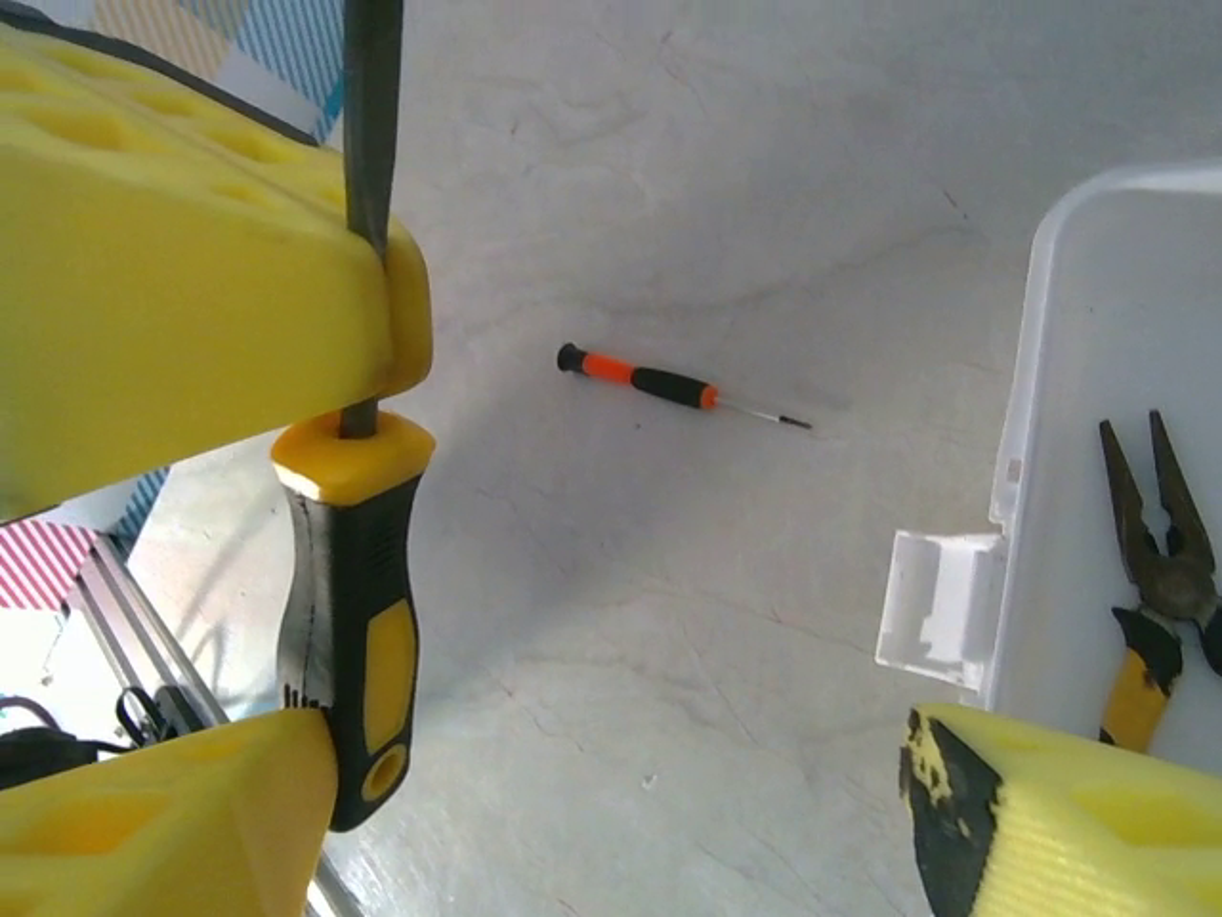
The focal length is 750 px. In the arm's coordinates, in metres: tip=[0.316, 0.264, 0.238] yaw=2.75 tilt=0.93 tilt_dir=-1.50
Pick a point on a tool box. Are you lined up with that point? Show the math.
Tool box: at (999, 612)
Spot straight below the gripper: (931, 728)
Gap right in the image ≈ 0.034 m
Gap up in the image ≈ 0.030 m
Image right, in the arm's axes = (cos(yaw), sin(yaw)) = (cos(2.75), sin(2.75)) = (-0.924, 0.382)
Image up, in the arm's axes = (-sin(yaw), cos(yaw)) = (-0.382, -0.924)
Move = gap right · image right + gap up · image up = 0.034 · (-0.924, 0.382) + 0.030 · (-0.382, -0.924) = (-0.043, -0.015) m
New position = tip + move = (0.316, 0.264) + (-0.043, -0.015) = (0.273, 0.249) m
Length of the move = √((-0.043)² + (-0.015)²) = 0.046 m
Lined up (within 0.02 m)? 0.046 ≥ 0.02, so no
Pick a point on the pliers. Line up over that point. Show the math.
Pliers: at (1173, 581)
Spot straight below the gripper: (931, 728)
Gap right in the image ≈ 0.081 m
Gap up in the image ≈ 0.043 m
Image right, in the arm's axes = (cos(yaw), sin(yaw)) = (cos(2.75), sin(2.75)) = (-0.924, 0.382)
Image up, in the arm's axes = (-sin(yaw), cos(yaw)) = (-0.382, -0.924)
Move = gap right · image right + gap up · image up = 0.081 · (-0.924, 0.382) + 0.043 · (-0.382, -0.924) = (-0.091, -0.009) m
New position = tip + move = (0.316, 0.264) + (-0.091, -0.009) = (0.225, 0.255) m
Length of the move = √((-0.091)² + (-0.009)²) = 0.091 m
Lined up before the move (within 0.02 m)? 0.091 ≥ 0.02, so no
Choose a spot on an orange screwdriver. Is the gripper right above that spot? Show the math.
Orange screwdriver: at (659, 383)
Spot straight below the gripper: (931, 728)
Gap right in the image ≈ -0.102 m
Gap up in the image ≈ 0.163 m
Image right, in the arm's axes = (cos(yaw), sin(yaw)) = (cos(2.75), sin(2.75)) = (-0.924, 0.382)
Image up, in the arm's axes = (-sin(yaw), cos(yaw)) = (-0.382, -0.924)
Move = gap right · image right + gap up · image up = -0.102 · (-0.924, 0.382) + 0.163 · (-0.382, -0.924) = (0.032, -0.190) m
New position = tip + move = (0.316, 0.264) + (0.032, -0.190) = (0.348, 0.074) m
Length of the move = √(0.032² + (-0.190)²) = 0.193 m
Lined up (within 0.02 m)? 0.193 ≥ 0.02, so no
